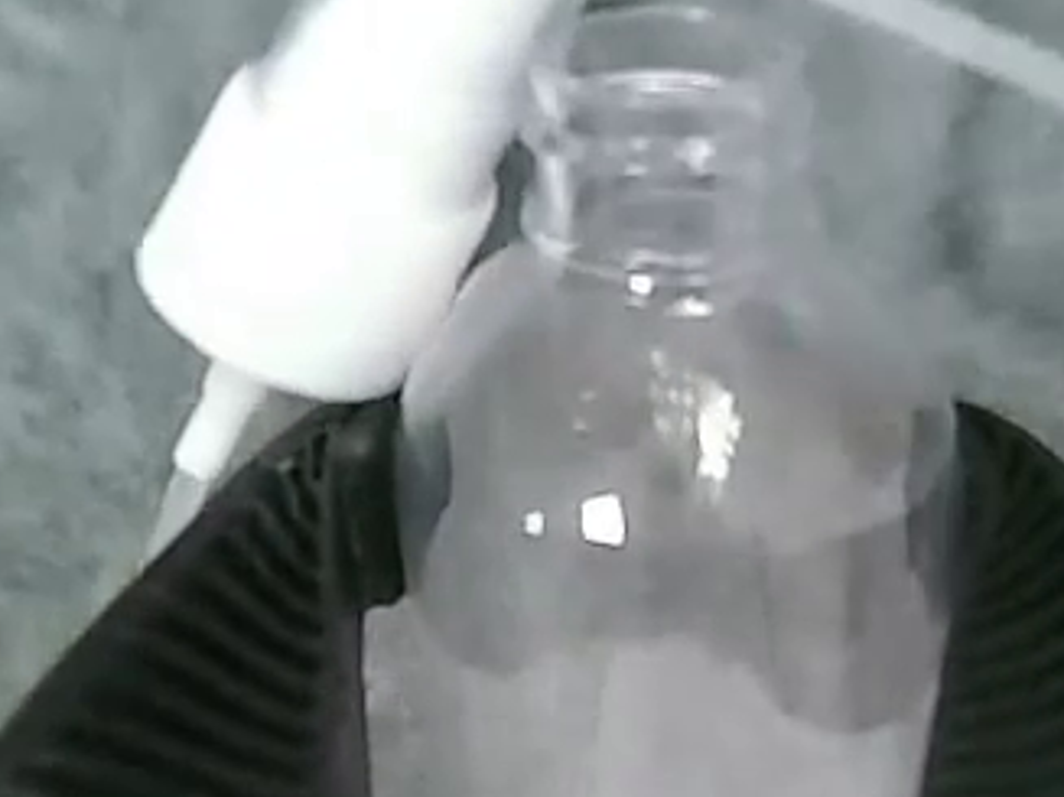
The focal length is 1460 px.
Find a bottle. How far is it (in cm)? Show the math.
Position in the image: (675, 473)
Endpoints: (398, 492), (954, 492)
Size in the image = 954 − 398 = 556 px
Physical size ≈ 4.5 cm
Depth = focal length × physical size / size in the image = 1460 × 4.5 / 556 = 11.8 cm
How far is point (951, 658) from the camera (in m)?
0.101
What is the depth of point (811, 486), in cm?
11.2
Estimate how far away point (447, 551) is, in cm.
11.5
